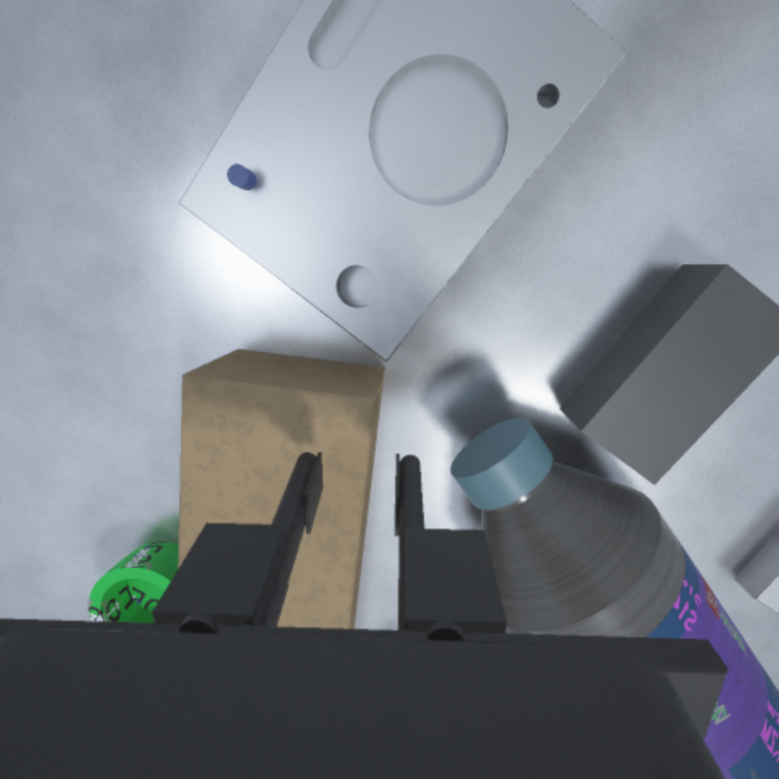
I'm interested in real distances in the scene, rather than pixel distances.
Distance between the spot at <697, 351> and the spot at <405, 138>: 4.3 in
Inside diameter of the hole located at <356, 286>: 0.5 in
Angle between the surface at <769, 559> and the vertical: 0°
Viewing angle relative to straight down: 14°
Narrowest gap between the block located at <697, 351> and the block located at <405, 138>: 2.5 in
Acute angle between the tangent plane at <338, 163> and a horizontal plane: 0°
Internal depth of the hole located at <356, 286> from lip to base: 0.3 in
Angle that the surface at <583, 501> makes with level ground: 57°
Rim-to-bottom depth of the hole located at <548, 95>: 0.4 in
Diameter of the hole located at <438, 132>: 1.5 in
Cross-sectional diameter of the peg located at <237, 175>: 0.2 in
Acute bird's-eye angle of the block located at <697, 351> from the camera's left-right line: 54°
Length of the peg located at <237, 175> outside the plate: 0.3 in
